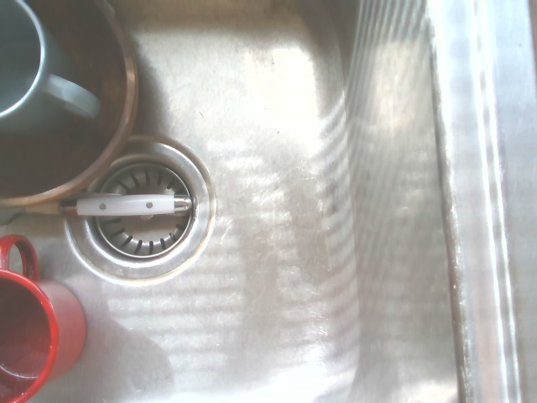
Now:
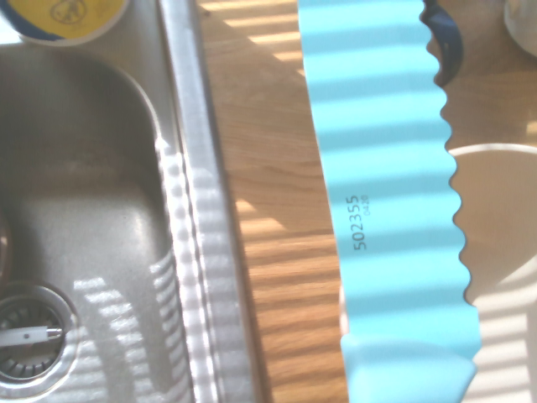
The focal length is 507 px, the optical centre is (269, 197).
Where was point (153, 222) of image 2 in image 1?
[309, 72]
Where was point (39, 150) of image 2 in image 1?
out of view
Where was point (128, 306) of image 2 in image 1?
[274, 176]
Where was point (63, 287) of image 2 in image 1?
[193, 147]
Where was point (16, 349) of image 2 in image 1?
[131, 221]
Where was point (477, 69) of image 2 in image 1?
out of view
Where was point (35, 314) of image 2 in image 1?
[158, 177]
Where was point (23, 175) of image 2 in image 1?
out of view
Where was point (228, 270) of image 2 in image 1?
out of view
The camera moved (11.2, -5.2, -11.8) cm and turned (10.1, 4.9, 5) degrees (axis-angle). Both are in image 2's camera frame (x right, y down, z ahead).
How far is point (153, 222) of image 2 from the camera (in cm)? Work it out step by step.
Match in image 1: (309, 72)
Lens distortion: small
Corrected for the turn = (309, 72) rotated by (-10.1, -4.9, -5) degrees = (258, 163)
Parallax in x = 258 - 153 = 105 px
Pixels from centre = 258 - 269 = -11 px
Depth = (focal length × move right - pixels from centre × move ahead) / parallax = (507 × 11.2 - (-11) × (-11.8)) / 105 = (5678.4 - 129.8) / 105 = 5548.6 / 105 = 52.8 cm
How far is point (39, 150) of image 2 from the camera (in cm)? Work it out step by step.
Match in image 1: out of view, so can't triangulate
Estimated depth ≈ 51.4 cm
